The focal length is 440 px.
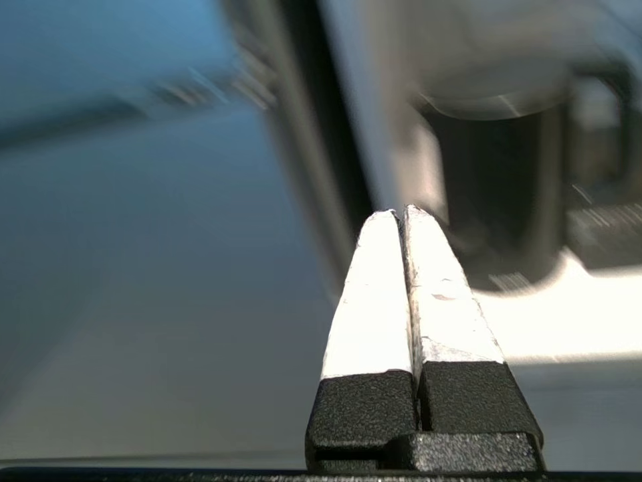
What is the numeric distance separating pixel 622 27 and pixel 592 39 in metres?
0.049

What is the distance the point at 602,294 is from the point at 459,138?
0.800 feet

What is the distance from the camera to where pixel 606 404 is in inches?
16.59

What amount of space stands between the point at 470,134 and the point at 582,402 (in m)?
0.303

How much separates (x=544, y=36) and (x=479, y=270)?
0.527m

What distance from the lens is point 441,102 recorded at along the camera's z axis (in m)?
0.404

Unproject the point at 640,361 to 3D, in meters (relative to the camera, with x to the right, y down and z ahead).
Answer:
(0.308, 0.116, 0.385)

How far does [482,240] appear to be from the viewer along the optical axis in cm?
45.0

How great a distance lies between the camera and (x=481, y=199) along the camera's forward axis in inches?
16.51

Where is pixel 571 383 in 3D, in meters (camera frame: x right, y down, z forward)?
(0.259, 0.148, 0.420)

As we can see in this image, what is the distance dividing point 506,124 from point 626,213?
0.641m

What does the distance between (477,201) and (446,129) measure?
80 mm

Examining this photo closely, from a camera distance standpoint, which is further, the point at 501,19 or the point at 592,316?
the point at 501,19

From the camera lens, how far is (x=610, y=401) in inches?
16.55

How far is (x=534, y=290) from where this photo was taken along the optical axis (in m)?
0.462

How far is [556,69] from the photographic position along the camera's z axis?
1.293 ft

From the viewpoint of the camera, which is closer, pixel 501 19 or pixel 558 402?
pixel 558 402

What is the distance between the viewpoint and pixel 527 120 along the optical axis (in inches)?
14.12

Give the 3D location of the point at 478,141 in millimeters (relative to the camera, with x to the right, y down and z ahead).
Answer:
(143, -90, 381)

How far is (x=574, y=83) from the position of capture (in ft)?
1.209
